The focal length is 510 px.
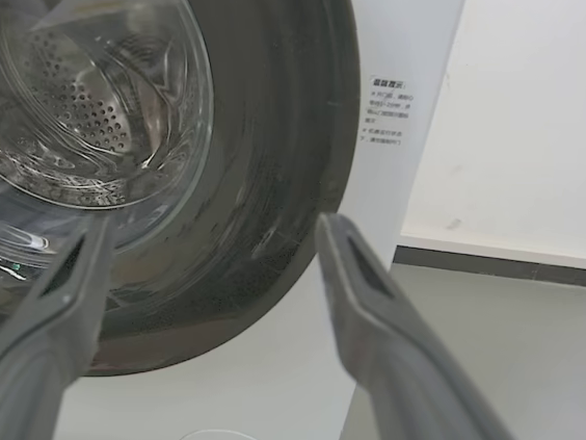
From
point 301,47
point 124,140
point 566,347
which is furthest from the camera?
point 566,347

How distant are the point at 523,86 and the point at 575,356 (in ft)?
1.56

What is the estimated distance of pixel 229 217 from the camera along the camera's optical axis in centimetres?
39.3

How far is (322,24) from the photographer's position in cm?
30.8

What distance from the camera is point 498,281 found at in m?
1.16

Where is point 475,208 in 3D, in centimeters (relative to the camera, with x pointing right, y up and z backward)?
(35.1, 2.4, -108.2)

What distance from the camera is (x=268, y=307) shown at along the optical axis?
1.332ft

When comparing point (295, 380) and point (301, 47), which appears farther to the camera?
point (295, 380)

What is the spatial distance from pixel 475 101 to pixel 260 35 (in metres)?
0.74

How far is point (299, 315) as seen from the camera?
47.6 cm

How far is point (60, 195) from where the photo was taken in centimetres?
47.4

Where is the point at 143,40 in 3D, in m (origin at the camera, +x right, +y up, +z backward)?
(-0.119, 0.145, -0.393)

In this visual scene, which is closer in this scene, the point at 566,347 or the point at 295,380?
the point at 295,380

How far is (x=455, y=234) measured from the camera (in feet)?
3.64

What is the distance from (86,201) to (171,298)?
134mm

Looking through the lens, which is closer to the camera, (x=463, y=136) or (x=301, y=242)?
(x=301, y=242)

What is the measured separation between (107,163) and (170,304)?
143 mm

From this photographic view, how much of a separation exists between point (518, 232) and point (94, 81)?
0.93 meters

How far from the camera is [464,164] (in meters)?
1.04

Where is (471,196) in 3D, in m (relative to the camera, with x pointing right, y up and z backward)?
(0.339, 0.048, -1.068)

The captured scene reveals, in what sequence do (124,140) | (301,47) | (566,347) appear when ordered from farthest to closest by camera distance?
(566,347), (124,140), (301,47)

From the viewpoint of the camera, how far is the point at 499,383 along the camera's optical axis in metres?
0.88

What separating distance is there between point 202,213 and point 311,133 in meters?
0.11
